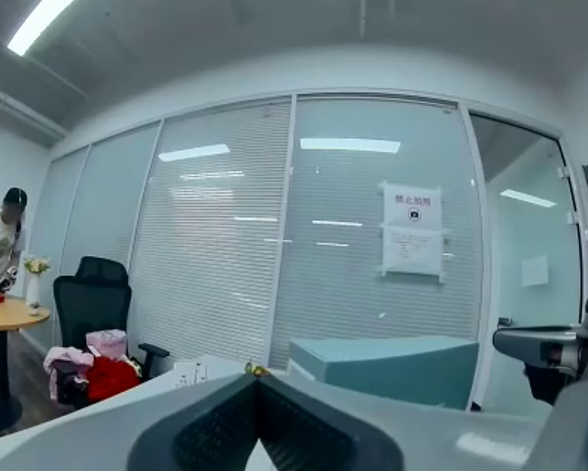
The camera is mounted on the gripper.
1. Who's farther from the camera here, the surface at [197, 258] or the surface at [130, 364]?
the surface at [197, 258]
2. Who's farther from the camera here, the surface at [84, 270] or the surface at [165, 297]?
the surface at [165, 297]
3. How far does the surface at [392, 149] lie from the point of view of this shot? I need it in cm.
approximately 123 centimetres
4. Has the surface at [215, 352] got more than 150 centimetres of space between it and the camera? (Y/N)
N
